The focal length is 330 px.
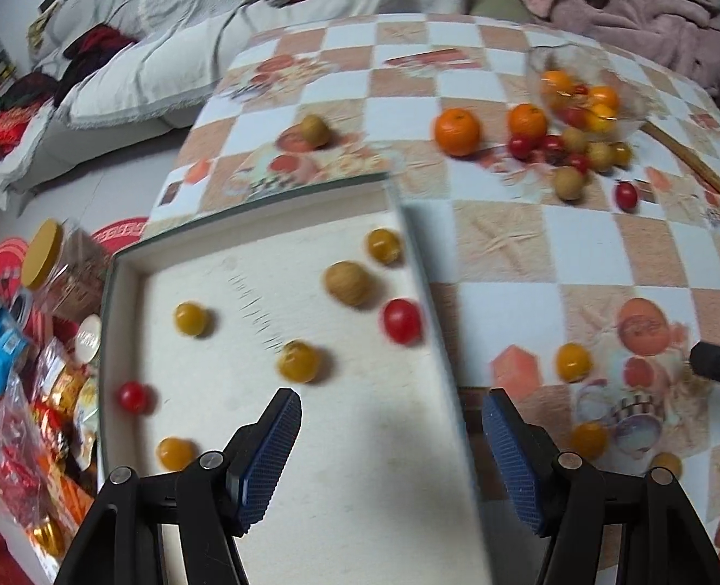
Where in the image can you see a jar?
(62,272)

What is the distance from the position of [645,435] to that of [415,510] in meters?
0.153

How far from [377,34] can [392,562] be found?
0.511 metres

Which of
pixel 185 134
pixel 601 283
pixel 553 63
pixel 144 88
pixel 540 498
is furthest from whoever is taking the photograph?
pixel 185 134

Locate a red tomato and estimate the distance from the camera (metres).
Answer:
(402, 320), 0.171 metres

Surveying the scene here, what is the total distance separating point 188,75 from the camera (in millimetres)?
744

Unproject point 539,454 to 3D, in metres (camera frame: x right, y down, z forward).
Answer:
(0.046, 0.042, 0.071)

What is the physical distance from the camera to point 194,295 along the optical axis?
0.213 metres

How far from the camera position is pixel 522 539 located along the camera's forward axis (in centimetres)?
13.1

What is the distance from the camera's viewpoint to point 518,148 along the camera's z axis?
21.9cm

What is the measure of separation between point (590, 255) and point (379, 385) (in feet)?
0.549

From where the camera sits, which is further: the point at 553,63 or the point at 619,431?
the point at 553,63

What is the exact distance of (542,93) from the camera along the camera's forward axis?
0.216 m

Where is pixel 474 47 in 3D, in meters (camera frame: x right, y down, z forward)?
(0.129, -0.298, 0.307)

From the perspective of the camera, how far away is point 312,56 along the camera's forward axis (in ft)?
1.088

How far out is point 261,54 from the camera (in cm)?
35.5

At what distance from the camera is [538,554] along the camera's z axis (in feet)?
0.410

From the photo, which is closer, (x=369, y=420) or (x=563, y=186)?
(x=369, y=420)

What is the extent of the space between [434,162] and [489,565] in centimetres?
26.0
